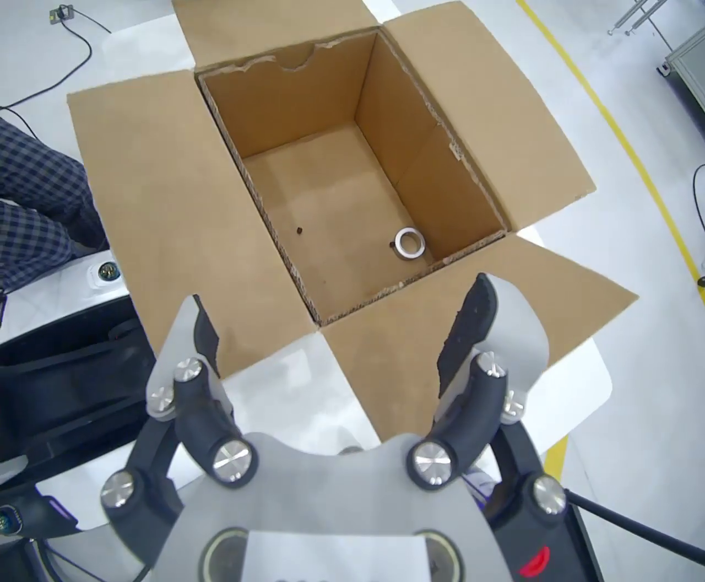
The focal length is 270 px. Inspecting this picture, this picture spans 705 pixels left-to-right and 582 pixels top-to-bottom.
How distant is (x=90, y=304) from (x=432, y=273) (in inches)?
27.67

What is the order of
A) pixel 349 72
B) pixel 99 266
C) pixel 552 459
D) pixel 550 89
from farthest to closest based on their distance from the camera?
pixel 550 89 > pixel 552 459 > pixel 99 266 > pixel 349 72

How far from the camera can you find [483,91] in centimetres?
28.7

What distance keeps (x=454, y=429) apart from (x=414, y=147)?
1.210ft

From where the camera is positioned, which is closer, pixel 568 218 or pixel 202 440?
pixel 202 440

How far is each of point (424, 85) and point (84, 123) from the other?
34.6 centimetres

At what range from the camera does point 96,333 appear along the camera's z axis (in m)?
0.628

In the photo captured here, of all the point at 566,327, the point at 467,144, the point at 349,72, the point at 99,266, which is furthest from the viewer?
the point at 99,266

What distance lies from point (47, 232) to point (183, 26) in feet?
1.926

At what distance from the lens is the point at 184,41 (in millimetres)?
453

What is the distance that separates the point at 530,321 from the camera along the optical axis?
81 millimetres

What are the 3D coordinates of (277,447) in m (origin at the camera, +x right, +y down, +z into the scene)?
(-0.015, 0.039, 0.061)

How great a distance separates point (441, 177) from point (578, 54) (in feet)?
8.370

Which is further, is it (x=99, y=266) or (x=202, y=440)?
(x=99, y=266)

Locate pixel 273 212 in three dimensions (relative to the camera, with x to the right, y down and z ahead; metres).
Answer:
(-0.103, -0.106, 0.405)

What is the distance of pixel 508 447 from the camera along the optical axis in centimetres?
7.2

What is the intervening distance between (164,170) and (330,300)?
25.0cm

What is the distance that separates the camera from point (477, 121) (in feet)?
0.930

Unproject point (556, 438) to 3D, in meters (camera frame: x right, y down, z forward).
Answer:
(0.354, 0.255, 0.396)

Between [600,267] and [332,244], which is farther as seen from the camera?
[600,267]

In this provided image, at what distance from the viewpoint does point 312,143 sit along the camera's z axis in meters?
0.434

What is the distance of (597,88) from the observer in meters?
1.582

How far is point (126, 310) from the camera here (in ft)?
2.015
